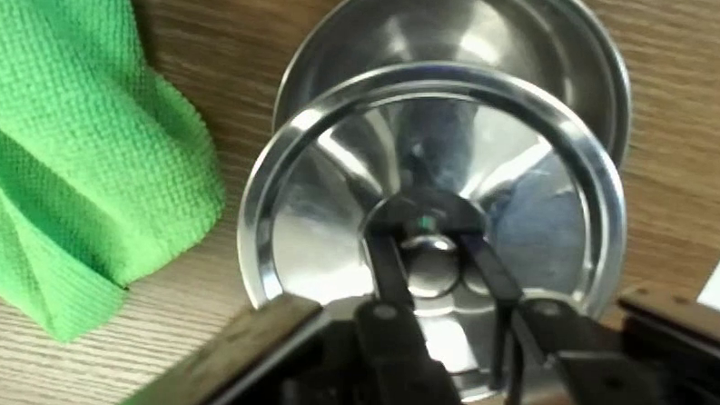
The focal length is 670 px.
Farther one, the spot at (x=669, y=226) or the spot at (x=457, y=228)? spot at (x=669, y=226)
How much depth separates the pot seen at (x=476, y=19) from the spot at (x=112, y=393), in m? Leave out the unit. 0.068
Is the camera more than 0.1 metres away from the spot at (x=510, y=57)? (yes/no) yes
